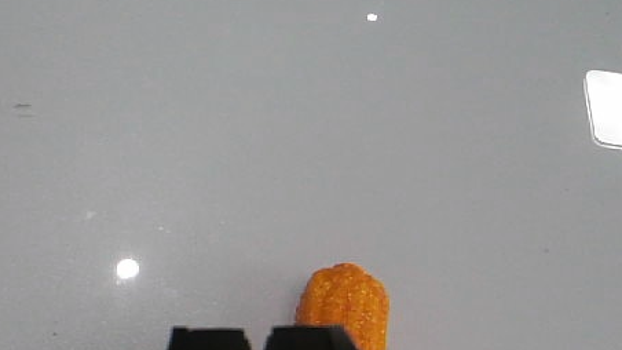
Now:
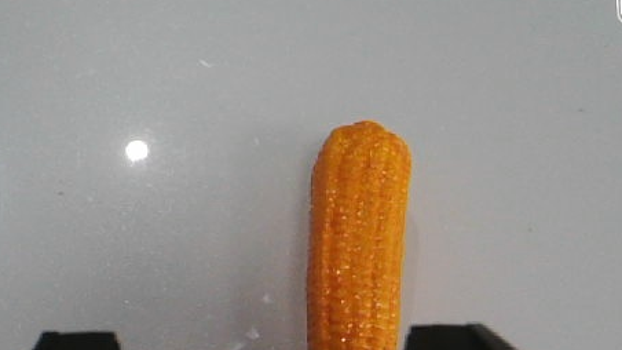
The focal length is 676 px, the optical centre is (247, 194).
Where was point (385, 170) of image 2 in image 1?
[364, 312]
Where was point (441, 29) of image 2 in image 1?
[412, 175]
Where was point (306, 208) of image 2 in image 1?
hidden
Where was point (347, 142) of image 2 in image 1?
[327, 285]
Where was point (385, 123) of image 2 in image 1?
[363, 264]
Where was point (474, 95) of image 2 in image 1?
[445, 237]
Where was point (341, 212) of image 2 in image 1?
out of view
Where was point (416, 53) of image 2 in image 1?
[390, 197]
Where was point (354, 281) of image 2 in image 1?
out of view
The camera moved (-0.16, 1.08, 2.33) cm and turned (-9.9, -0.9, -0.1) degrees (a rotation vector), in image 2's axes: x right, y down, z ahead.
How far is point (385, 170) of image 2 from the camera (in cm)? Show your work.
Same point in image 1: (364, 312)
Lens distortion: small
Corrected for the turn = (364, 312) rotated by (9.9, 0.9, 0.1) degrees = (373, 194)
Disparity in y = 194 - 170 = 24 px
Pixels from centre = 194 - 194 = 0 px
Depth = (focal length * move down - pixels from centre * move ahead) / disparity = (676 * 1.08 - 0 * 2.33) / 24 = (730.08 - 0) / 24 = 730.08 / 24 = 30.4 cm
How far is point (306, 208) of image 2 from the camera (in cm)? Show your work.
Same point in image 1: hidden, so can't triangulate
Depth by eye: about 34.6 cm
